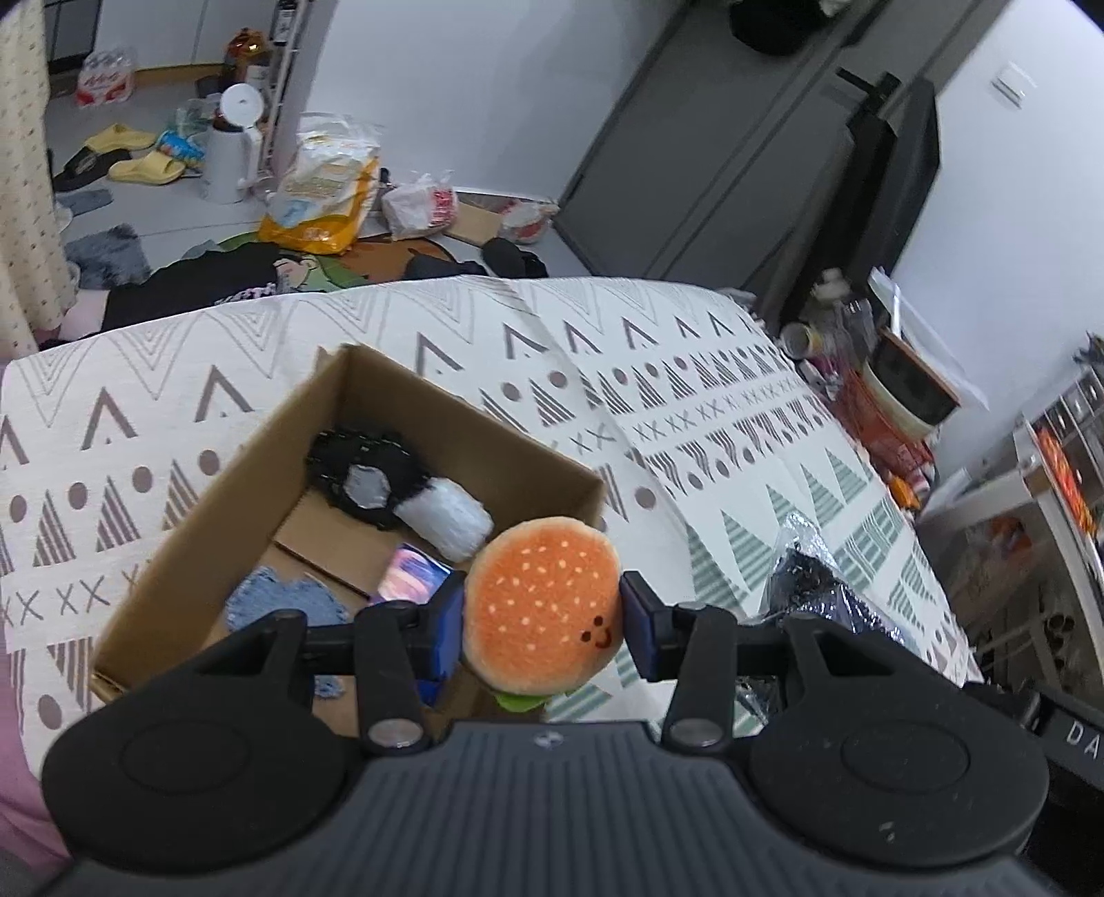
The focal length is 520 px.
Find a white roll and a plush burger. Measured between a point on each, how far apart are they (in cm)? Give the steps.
White roll: pixel (446, 518), depth ≈ 26.5 cm
Plush burger: pixel (542, 608), depth ≈ 12.4 cm
Gap in the image plane ≈ 5.2 cm
Depth gap = 26.5 − 12.4 = 14.1 cm
Total distance = √(gap in the image plane² + depth gap²) = √(5.2² + 14.1²) = 15.0 cm
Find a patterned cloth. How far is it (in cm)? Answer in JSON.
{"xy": [449, 346], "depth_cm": 39.8}
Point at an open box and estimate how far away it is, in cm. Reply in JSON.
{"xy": [208, 518], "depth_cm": 17.0}
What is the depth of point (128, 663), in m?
0.129
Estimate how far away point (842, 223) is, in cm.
66.1
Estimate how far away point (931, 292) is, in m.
0.816
